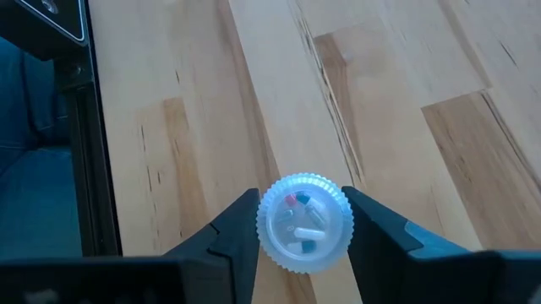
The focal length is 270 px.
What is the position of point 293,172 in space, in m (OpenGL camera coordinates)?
(0.010, -0.011, -0.152)

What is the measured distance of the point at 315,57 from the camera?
166 mm

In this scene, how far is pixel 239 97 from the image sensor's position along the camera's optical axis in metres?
0.164

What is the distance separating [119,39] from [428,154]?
204 mm

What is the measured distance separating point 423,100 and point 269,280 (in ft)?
0.430

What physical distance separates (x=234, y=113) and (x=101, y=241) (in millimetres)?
103

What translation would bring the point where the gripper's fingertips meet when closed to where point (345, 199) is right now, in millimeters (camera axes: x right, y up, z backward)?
(12, 3, 18)

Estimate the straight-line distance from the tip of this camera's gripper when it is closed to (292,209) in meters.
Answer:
0.020

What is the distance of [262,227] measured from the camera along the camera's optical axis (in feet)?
0.295

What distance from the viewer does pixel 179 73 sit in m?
0.170

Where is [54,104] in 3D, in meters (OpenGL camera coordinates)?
(-0.324, 0.070, -0.395)

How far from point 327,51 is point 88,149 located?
157 millimetres

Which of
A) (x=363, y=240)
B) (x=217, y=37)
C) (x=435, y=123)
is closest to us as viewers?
(x=363, y=240)

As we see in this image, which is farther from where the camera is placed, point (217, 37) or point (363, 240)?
point (217, 37)

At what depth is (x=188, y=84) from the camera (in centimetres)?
16.8

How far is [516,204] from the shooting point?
0.461 ft

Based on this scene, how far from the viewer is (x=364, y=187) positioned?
148mm

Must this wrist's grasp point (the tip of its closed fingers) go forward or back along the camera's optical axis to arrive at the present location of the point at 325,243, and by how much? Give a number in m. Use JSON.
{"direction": "back", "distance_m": 0.020}

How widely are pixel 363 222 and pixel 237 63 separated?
0.413 ft

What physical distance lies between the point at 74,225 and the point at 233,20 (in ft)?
1.174

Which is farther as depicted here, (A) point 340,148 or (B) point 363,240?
(A) point 340,148

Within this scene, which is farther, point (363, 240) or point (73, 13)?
point (73, 13)

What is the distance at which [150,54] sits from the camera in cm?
17.5

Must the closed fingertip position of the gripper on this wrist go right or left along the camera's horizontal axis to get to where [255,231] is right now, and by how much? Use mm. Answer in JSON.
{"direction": "left", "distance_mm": 17}

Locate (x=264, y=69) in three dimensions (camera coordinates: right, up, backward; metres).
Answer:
(-0.007, 0.050, -0.166)

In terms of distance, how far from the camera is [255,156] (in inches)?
6.12

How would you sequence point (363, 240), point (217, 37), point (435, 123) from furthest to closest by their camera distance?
1. point (217, 37)
2. point (435, 123)
3. point (363, 240)
